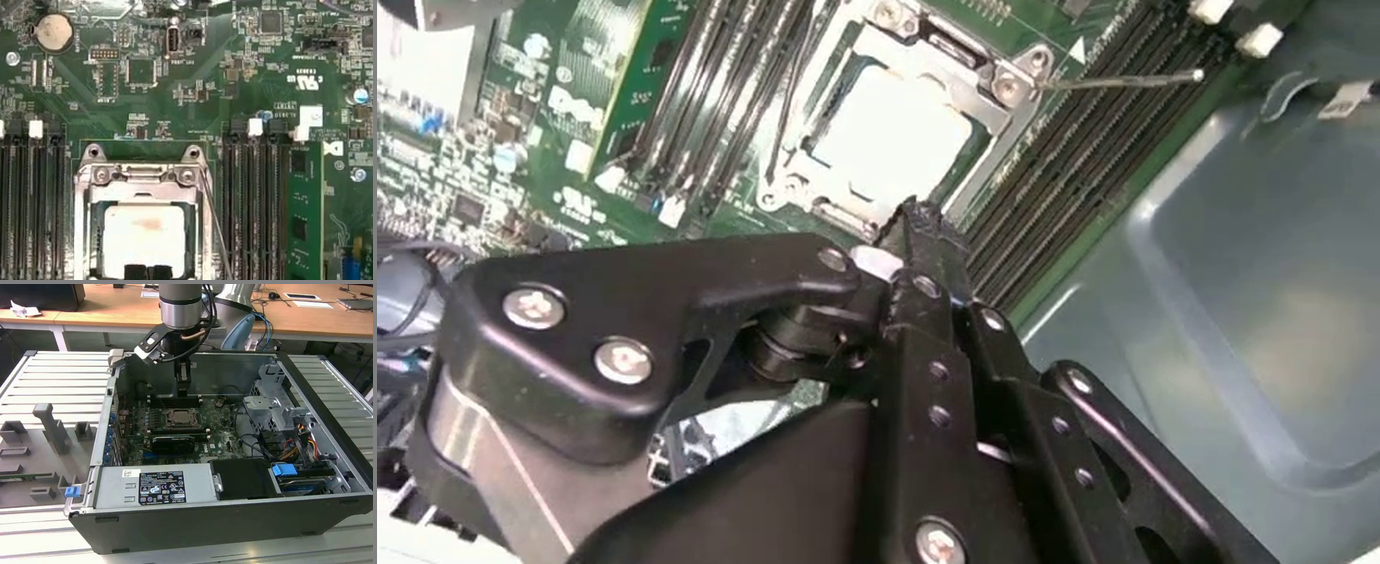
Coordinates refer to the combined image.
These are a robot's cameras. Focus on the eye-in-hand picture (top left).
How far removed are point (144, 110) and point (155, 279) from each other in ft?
0.377

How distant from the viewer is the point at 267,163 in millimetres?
247

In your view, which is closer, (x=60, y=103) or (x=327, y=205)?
(x=60, y=103)

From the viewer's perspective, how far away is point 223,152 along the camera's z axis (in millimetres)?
245

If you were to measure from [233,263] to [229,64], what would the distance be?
110 mm

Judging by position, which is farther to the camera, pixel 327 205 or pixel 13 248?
pixel 327 205

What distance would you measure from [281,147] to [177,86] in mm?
66

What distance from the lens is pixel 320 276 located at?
221 mm

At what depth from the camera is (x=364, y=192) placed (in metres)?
0.260

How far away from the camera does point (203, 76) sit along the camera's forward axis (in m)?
0.246

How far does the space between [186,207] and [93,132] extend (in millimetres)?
65

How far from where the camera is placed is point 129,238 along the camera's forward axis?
0.232m

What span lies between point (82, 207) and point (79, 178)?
0.016 m

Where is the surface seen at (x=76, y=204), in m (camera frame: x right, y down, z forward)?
(-0.060, 0.035, 0.233)

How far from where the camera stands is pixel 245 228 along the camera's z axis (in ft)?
0.810

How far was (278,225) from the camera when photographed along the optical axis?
24.8 cm

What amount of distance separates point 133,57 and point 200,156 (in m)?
0.067

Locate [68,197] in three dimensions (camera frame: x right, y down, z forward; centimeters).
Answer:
(-6.5, 3.2, 23.3)

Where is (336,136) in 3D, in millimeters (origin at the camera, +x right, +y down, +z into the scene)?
(83, -2, 258)

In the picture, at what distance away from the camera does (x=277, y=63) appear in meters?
0.253
